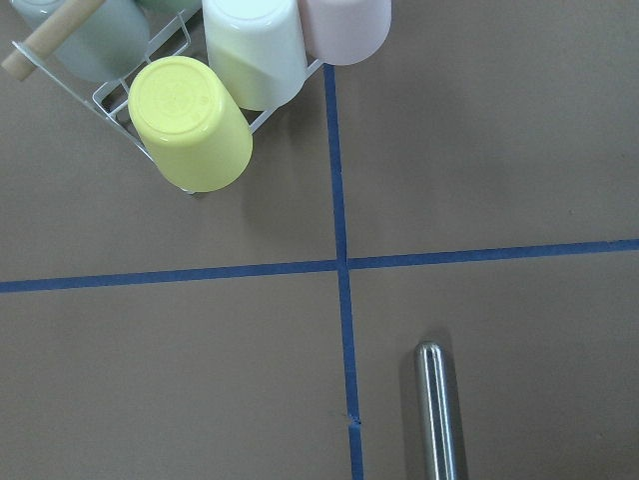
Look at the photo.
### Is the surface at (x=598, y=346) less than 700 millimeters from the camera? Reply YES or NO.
YES.

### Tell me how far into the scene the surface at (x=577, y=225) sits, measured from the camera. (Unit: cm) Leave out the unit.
40.9

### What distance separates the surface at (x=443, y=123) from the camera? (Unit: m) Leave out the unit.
0.425

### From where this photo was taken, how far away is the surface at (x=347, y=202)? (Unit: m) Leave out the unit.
0.419

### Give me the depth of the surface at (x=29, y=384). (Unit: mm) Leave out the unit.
411

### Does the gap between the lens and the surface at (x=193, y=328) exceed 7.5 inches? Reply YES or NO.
YES.

